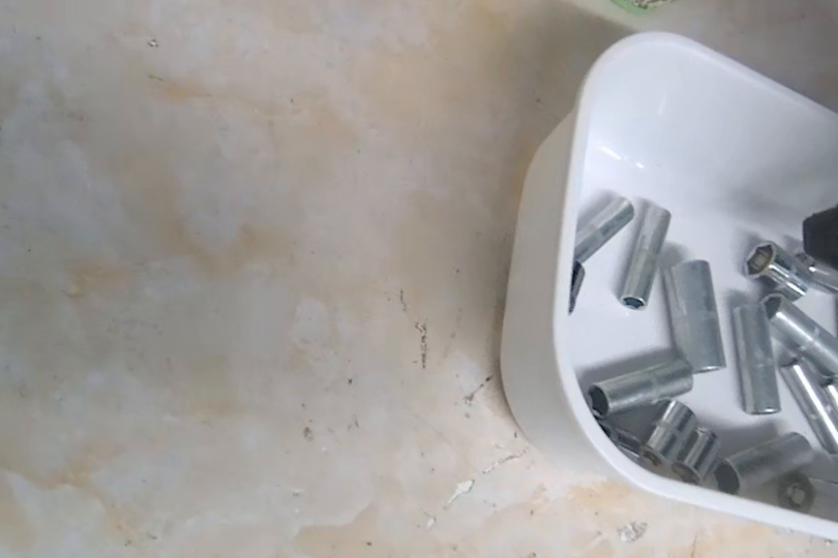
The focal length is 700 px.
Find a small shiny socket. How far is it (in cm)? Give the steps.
Pixel: (653, 223)
Opposite edges: (631, 308), (658, 207)
Size in pixels = sqrt((658 - 631)**2 + (308 - 207)**2) = 105 px
Real size ~ 4.8 cm
Distance from the camera = focal length * real size / size in pixels = 700 * 4.8 / 105 = 32.0 cm
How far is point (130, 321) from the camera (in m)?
0.23
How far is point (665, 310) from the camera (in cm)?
31.9
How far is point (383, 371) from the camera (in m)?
0.26
